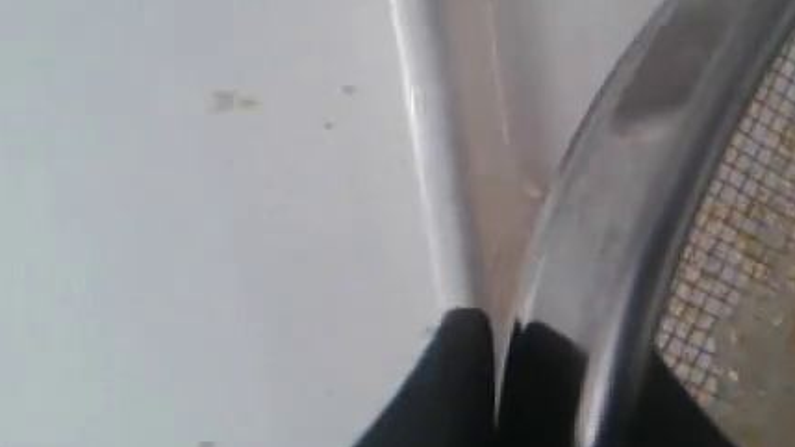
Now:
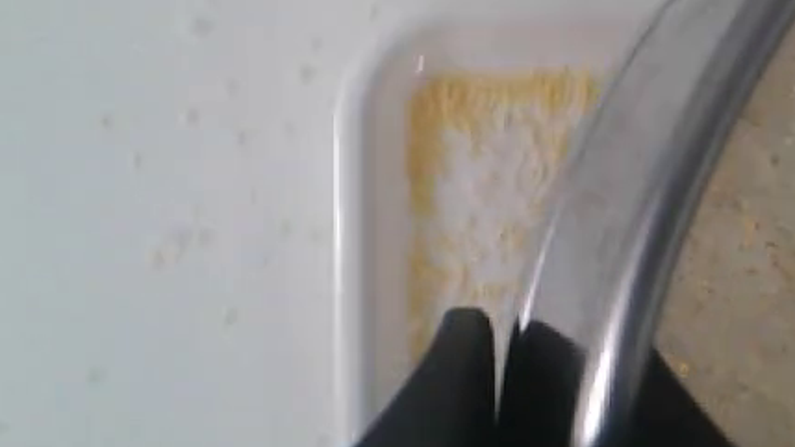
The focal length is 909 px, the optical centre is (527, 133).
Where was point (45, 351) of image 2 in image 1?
[173, 298]
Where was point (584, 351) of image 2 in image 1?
moved
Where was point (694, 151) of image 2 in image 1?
moved
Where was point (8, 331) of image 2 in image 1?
[131, 276]
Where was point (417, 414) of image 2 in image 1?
on the gripper
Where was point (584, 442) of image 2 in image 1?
moved
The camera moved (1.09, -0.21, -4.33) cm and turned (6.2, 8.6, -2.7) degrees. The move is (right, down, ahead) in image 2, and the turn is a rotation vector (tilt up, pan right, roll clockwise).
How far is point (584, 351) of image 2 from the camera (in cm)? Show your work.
Same point in image 1: it moved, so can't triangulate
Depth ≈ 9.0 cm
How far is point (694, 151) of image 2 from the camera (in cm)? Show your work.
Same point in image 1: it moved, so can't triangulate
Depth ≈ 8.8 cm
